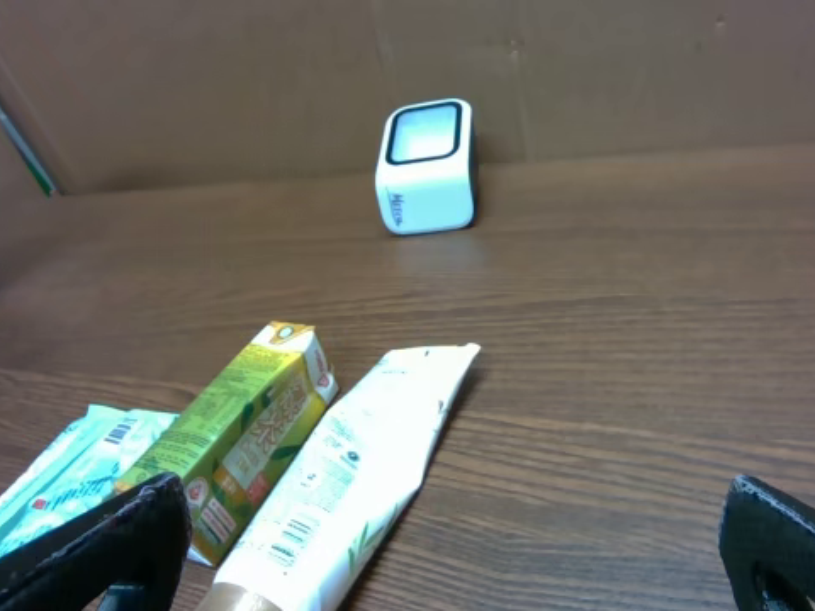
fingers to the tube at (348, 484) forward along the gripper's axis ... 5.4 inches
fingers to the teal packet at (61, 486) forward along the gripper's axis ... 6.8 inches
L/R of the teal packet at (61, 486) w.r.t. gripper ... Left
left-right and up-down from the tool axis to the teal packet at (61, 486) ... Left 9.0 inches / down 6.2 inches
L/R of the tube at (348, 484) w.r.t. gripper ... Left
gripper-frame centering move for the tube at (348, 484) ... Left 2.0 inches / down 4.9 inches
